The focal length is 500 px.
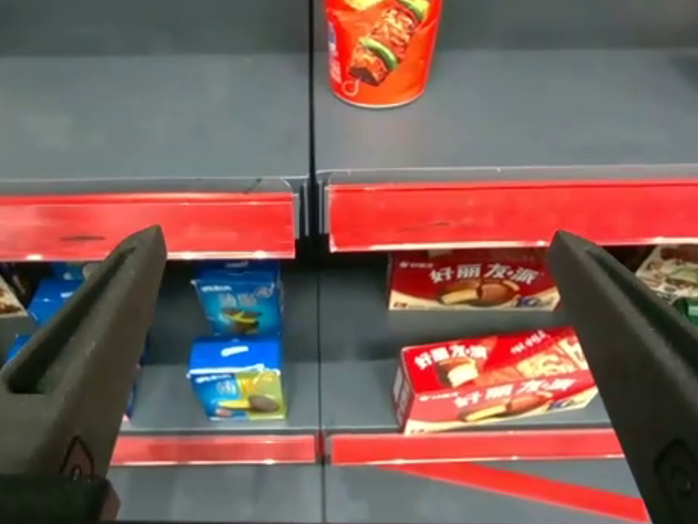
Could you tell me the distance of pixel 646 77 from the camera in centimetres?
38.9

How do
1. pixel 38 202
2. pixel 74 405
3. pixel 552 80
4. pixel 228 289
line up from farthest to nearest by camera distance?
pixel 228 289, pixel 552 80, pixel 38 202, pixel 74 405

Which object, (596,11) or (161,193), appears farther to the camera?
(596,11)

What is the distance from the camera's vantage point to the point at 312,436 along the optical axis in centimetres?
57.1

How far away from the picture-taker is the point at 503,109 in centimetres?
36.7

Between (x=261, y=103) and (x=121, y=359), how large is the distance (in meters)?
0.29

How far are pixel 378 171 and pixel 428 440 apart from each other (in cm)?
37.8

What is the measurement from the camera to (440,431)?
0.59m

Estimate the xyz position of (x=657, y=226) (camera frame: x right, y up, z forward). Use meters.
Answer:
(0.210, 0.024, 0.349)

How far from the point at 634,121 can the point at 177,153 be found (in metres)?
0.31

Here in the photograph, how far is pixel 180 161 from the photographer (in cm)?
31.3

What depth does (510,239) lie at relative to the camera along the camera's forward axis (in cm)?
35.3

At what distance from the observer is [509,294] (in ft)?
2.13

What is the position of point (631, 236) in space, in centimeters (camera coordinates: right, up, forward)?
(19.4, 1.8, 35.0)

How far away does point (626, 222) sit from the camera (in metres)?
0.34

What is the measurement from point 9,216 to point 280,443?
38.4 centimetres

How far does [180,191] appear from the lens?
0.31 meters

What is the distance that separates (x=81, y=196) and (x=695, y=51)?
1.542ft

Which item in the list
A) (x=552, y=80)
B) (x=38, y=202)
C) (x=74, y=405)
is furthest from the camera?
(x=552, y=80)

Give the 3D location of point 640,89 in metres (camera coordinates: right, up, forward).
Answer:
(0.217, 0.129, 0.380)

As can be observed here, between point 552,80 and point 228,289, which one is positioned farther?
point 228,289

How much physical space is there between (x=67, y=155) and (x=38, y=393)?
27.8cm

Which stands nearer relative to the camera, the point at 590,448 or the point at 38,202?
the point at 38,202
